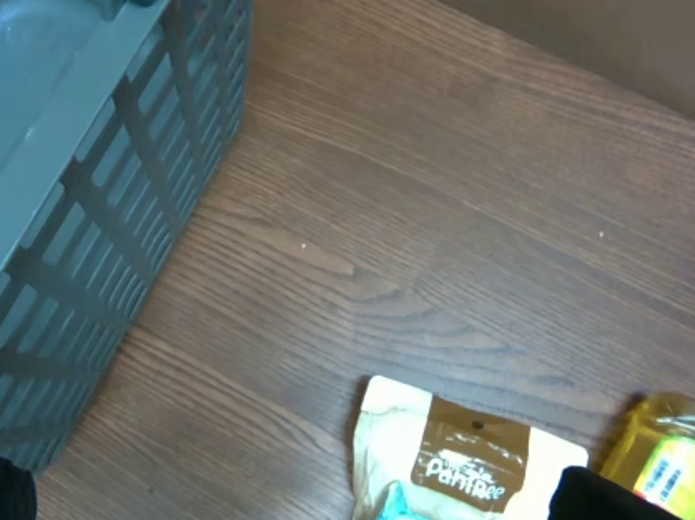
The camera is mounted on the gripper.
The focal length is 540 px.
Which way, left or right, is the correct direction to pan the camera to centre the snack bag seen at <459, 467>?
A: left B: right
B
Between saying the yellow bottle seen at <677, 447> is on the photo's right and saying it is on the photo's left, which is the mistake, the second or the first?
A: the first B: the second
B
